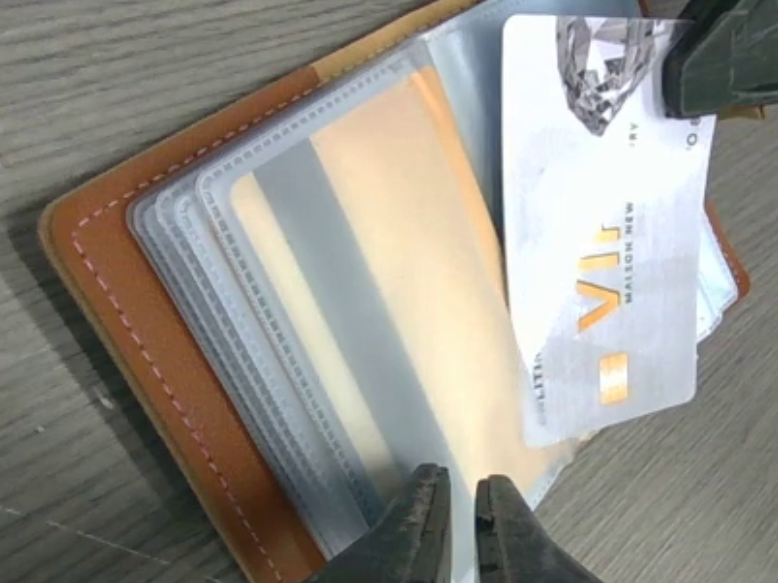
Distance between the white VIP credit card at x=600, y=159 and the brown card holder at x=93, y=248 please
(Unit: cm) I get 10.2 centimeters.
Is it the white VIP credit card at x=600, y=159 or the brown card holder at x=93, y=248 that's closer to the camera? The brown card holder.
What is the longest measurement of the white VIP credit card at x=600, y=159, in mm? Looks like 85 millimeters.
